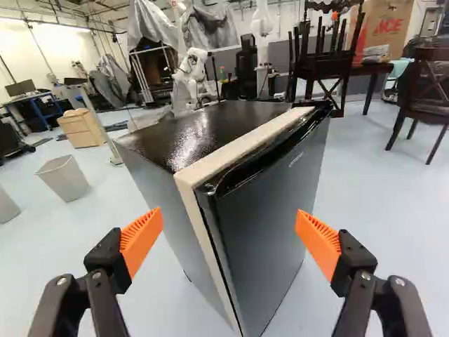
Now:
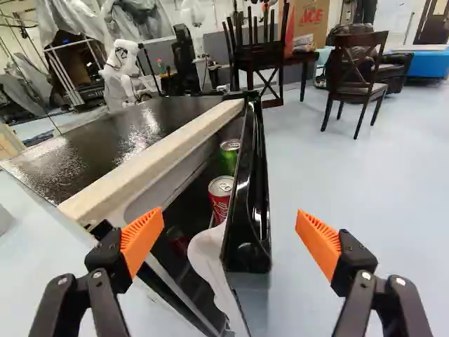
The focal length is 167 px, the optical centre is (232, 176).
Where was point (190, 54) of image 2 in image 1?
[252, 62]
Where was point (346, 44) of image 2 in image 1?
[429, 58]
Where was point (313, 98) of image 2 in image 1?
[379, 112]
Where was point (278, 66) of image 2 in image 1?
[343, 76]
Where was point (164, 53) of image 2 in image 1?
[229, 60]
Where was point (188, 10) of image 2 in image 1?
[258, 21]
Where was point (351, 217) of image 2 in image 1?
[411, 252]
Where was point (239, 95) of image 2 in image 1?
[309, 104]
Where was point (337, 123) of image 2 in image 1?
[406, 144]
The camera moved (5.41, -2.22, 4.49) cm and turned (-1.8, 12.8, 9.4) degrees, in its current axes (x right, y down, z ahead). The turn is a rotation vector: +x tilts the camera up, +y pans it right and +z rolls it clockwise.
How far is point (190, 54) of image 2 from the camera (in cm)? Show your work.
Match in image 1: (252, 62)
Lens distortion: small
Without the rotation = (252, 62) rotated by (1.8, -12.8, -9.4) degrees = (195, 54)
Shift in x = 195 - 190 = 5 px, too small to triangulate
Estimated depth ≈ 211.3 cm
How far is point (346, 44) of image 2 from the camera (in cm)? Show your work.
Match in image 1: (429, 58)
Lens distortion: too large to triangulate
Estimated depth ≈ 140.2 cm
